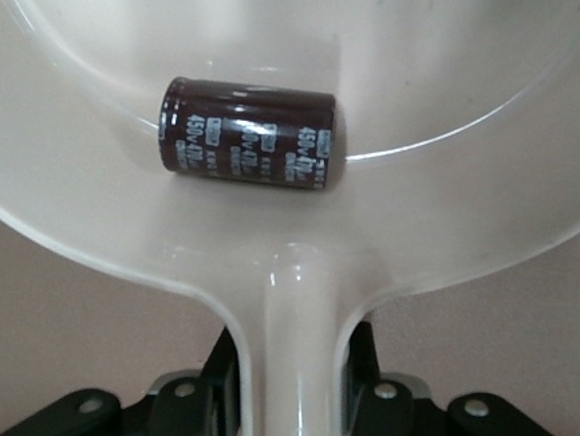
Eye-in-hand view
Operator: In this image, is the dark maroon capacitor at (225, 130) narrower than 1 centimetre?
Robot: no
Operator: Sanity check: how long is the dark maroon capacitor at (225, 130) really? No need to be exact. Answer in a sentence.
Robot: The true length of the dark maroon capacitor at (225, 130), not its pixel size, is 5 centimetres.
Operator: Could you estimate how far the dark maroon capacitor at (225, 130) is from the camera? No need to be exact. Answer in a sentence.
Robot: Seen from the camera, the dark maroon capacitor at (225, 130) lies at a depth of 17 centimetres.
